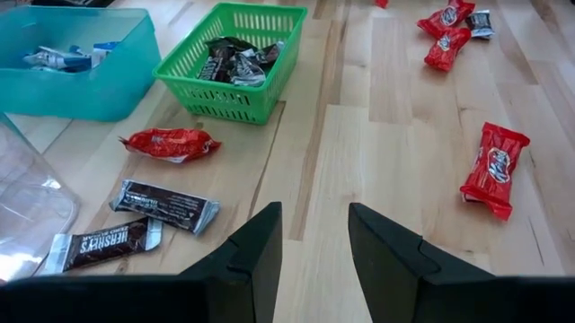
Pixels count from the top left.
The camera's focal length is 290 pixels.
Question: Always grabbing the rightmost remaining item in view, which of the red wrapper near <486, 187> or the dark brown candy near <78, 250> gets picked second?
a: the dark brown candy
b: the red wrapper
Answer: a

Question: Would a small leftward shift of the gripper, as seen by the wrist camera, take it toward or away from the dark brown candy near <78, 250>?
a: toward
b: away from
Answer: a

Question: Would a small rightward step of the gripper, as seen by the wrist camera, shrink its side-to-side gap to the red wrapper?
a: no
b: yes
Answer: b

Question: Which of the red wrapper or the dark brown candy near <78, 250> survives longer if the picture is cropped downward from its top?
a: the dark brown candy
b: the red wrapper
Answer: a

